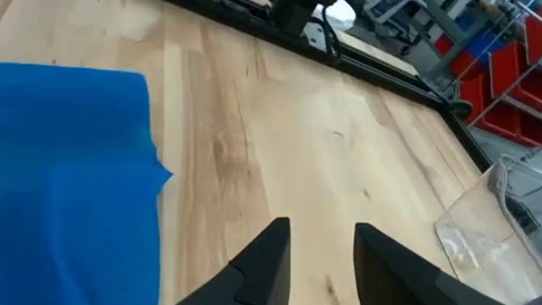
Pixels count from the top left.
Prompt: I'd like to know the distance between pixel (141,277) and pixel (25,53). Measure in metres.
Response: 0.208

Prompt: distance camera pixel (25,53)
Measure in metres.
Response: 0.297

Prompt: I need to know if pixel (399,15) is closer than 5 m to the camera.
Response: yes

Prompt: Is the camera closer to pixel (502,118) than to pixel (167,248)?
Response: no

